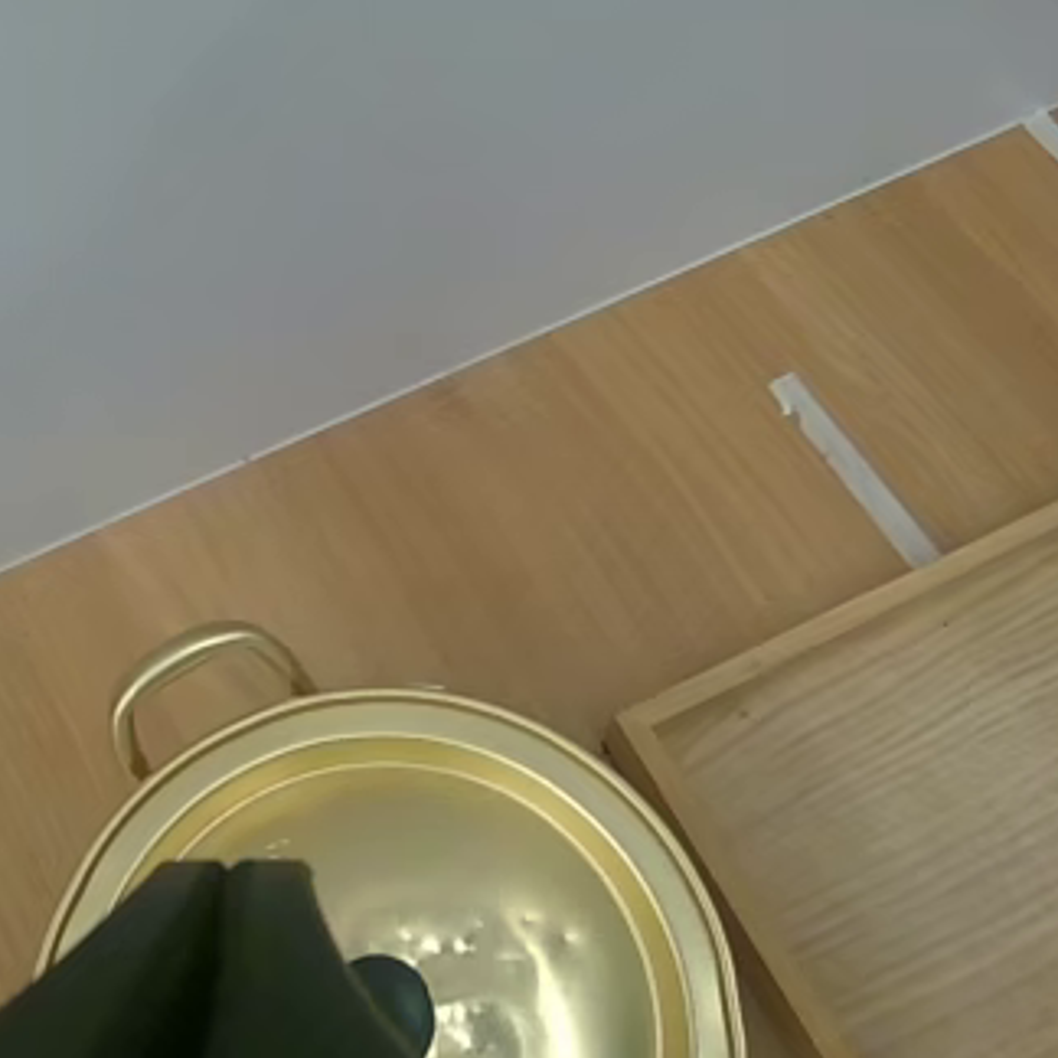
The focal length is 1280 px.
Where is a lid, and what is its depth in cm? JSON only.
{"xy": [478, 853], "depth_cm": 32.0}
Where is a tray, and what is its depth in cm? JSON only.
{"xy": [1043, 847], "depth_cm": 37.5}
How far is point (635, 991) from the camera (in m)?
0.303
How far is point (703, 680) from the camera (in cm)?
38.8
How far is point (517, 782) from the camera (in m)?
0.327
